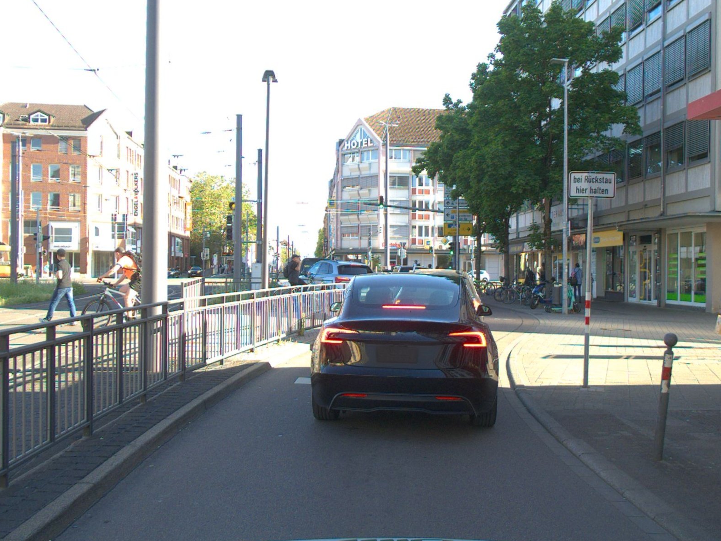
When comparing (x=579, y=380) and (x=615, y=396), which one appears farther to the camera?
(x=579, y=380)

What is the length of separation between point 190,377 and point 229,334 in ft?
4.36

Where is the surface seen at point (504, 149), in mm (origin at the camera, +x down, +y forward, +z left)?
(-4362, 27765, -5427)

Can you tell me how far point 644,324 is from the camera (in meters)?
20.5

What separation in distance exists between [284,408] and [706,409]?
179 inches

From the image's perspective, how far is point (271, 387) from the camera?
912cm

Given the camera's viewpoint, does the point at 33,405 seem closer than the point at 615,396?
Yes

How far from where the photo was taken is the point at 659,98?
29957 millimetres

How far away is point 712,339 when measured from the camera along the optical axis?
55.3 ft

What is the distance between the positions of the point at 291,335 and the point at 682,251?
19.7 m

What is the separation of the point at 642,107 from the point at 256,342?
25468 mm

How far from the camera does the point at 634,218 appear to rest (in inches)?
1278

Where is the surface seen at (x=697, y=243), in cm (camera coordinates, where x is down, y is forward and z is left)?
(-103, 2949, -1351)

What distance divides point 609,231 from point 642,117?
5.00 meters

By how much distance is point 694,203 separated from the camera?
89.5 ft

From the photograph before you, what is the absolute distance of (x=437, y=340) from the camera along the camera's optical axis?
21.5ft

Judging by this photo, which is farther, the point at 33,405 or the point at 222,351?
the point at 222,351

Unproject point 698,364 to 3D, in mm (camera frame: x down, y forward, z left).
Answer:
(1430, 11685, -5363)

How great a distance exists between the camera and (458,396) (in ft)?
21.5

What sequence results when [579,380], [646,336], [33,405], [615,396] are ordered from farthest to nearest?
1. [646,336]
2. [579,380]
3. [615,396]
4. [33,405]

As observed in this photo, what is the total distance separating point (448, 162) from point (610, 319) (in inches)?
662

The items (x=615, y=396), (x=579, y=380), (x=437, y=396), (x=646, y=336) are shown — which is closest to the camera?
(x=437, y=396)

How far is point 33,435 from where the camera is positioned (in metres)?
4.87
